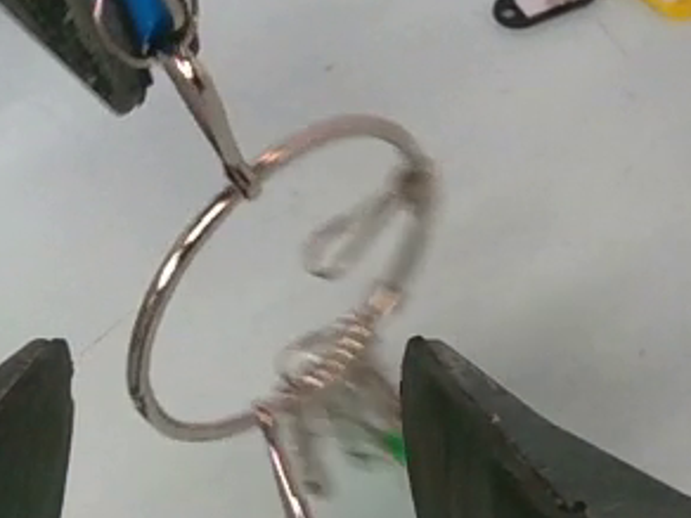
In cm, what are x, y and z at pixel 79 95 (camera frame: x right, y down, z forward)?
(-12.2, -7.5, 45.5)

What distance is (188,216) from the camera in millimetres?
418

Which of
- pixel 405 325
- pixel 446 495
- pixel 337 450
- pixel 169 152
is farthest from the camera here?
pixel 169 152

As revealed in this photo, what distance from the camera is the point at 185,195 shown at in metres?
0.423

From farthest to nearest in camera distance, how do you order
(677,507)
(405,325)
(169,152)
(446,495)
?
(169,152) → (405,325) → (446,495) → (677,507)

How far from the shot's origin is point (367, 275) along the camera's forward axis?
0.401 meters

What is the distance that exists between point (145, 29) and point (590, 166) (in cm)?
29.3

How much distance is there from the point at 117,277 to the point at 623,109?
0.219 metres

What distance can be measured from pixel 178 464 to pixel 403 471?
0.080 metres

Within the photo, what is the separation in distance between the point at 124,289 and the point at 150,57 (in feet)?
0.833

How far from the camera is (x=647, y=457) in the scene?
358 millimetres

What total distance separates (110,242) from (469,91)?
0.166 metres

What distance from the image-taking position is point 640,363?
376mm

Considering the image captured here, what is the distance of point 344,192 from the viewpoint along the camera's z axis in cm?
42.0

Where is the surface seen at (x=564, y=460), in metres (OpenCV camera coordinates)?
(0.021, 0.019, 0.101)

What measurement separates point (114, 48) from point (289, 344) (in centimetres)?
24.1

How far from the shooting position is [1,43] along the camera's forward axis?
18.66 inches

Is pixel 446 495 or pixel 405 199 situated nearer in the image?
pixel 446 495

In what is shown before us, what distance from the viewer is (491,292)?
39.3 centimetres

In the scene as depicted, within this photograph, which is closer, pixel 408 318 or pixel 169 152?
pixel 408 318

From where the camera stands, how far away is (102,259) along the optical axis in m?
0.409

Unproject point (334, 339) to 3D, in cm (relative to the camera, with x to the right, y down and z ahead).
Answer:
(-0.5, 2.9, 37.7)

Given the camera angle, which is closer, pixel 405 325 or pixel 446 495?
pixel 446 495
